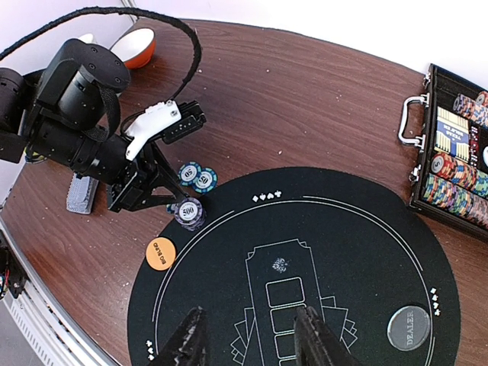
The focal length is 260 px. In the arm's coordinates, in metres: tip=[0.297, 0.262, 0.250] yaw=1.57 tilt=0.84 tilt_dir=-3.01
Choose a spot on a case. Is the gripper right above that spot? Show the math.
Case: pixel (458, 145)
Where the gripper would land: (279, 298)
Error right in the picture ≈ 0.303 m
Error up in the picture ≈ 0.185 m
Picture right, in the arm's axes = (cos(yaw), sin(yaw)) = (cos(1.57), sin(1.57)) = (0.001, 1.000)
Picture up, in the arm's axes = (-sin(yaw), cos(yaw)) = (-1.000, 0.001)
Move = error right * picture right + error up * picture up = 0.303 * (0.001, 1.000) + 0.185 * (-1.000, 0.001) = (-0.185, 0.303) m
Target = tip + move = (0.297, 0.262) + (-0.185, 0.303) = (0.112, 0.565) m
Distance to move = sqrt((-0.185)^2 + 0.303^2) = 0.355 m
Lined up (within 0.02 m)? 0.355 >= 0.02, so no
